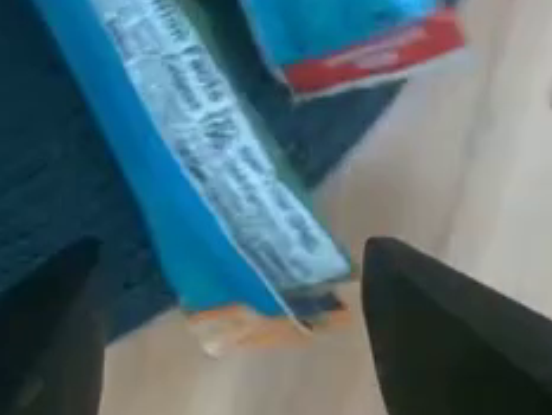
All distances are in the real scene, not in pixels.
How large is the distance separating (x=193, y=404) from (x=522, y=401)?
107mm

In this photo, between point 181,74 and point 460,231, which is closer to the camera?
point 181,74

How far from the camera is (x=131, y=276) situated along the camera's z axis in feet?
0.53

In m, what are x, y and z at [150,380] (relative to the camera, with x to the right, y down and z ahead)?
(-0.027, 0.037, 0.166)

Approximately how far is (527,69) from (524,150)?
17 mm

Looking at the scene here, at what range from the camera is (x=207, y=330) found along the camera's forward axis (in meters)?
0.16

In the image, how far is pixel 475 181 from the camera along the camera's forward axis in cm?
17.4

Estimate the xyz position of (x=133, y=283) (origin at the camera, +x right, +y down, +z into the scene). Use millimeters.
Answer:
(-30, 16, 161)

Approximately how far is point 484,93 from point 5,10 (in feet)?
0.34

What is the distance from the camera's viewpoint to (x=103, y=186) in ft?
0.51

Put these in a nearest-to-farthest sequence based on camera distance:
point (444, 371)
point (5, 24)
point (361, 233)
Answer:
point (444, 371) → point (5, 24) → point (361, 233)

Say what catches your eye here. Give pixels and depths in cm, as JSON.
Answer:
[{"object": "blue-wrapped bar", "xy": [140, 60], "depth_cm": 12.9}]

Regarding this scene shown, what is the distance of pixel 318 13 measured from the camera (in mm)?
142

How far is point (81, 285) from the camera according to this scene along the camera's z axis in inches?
3.40

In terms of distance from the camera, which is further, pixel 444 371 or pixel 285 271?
pixel 285 271

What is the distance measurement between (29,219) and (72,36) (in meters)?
0.04

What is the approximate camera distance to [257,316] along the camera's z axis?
0.489 ft

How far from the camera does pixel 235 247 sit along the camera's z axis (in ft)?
0.45
